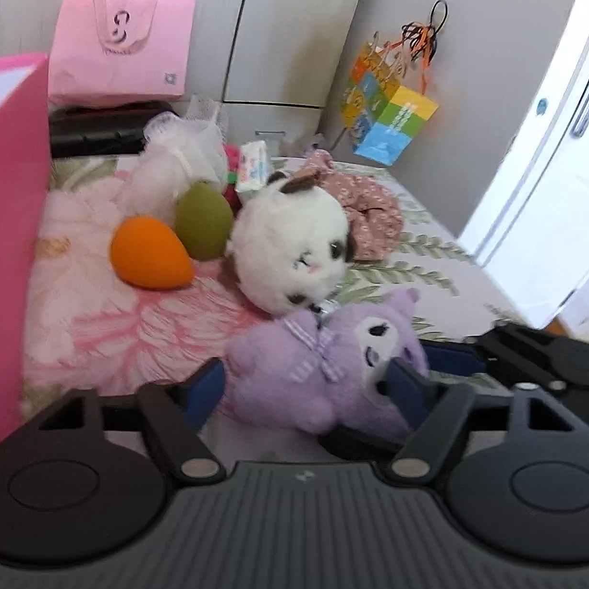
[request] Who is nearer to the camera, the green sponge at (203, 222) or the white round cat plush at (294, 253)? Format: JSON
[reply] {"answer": "white round cat plush"}
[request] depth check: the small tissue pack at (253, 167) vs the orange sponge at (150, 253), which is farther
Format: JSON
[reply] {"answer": "small tissue pack"}
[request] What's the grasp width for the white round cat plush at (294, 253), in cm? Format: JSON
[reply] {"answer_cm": 7.0}
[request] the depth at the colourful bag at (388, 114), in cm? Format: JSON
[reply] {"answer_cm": 68.3}
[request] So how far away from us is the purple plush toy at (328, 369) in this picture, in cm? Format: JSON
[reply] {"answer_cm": 15.5}
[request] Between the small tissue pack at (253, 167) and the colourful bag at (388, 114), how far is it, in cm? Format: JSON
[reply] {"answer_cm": 54.3}
